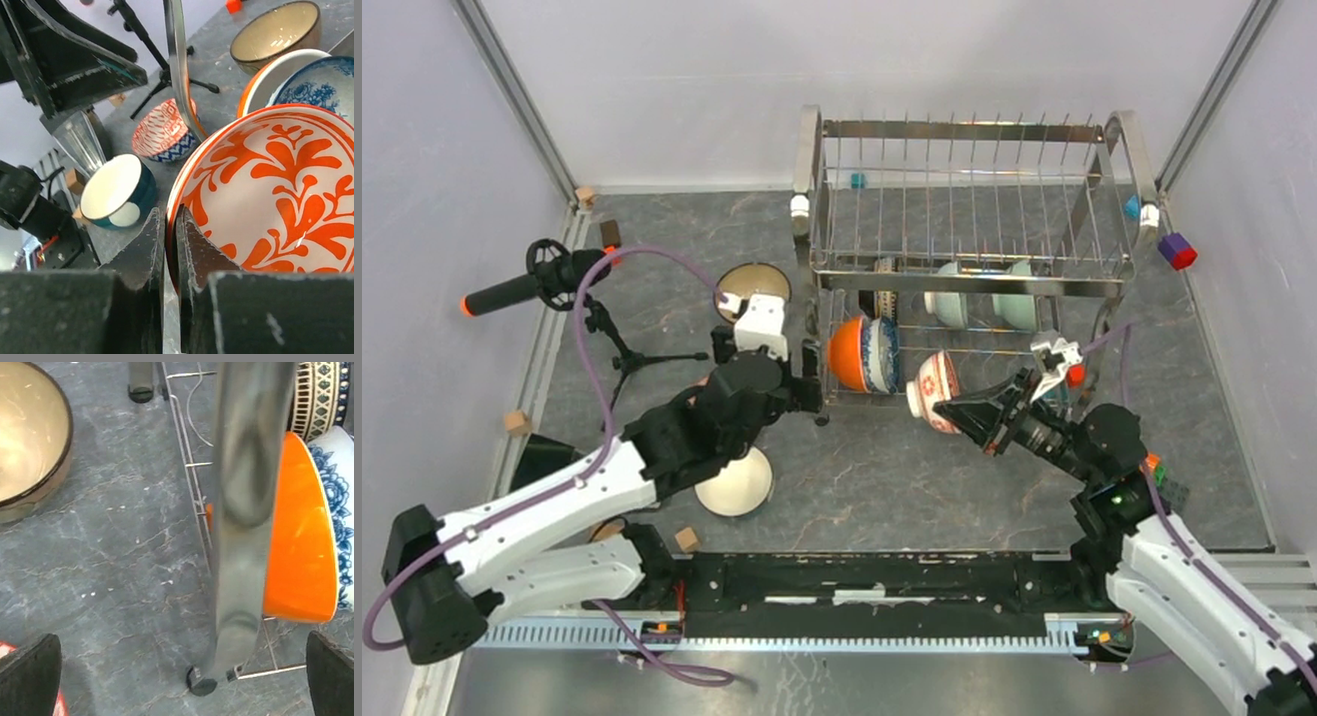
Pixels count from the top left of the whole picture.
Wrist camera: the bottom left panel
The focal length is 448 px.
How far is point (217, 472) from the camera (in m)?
0.137
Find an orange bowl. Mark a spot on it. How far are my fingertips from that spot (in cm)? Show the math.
Where the fingertips would meet: at (181, 644), depth ≈ 14.9 cm
Orange bowl: at (300, 546), depth ≈ 22.6 cm
Forward = object depth - fingertip depth = 22.6 - 14.9 = 7.7 cm
Right of the fingertips ≈ 5.9 cm
Down from the fingertips ≈ -4.0 cm
Straight-line distance = sqrt(forward^2 + right^2 + down^2) = sqrt(7.7^2 + 5.9^2 + (-4.0)^2) = 10.5 cm
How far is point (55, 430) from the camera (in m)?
0.327
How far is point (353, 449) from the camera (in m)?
0.233
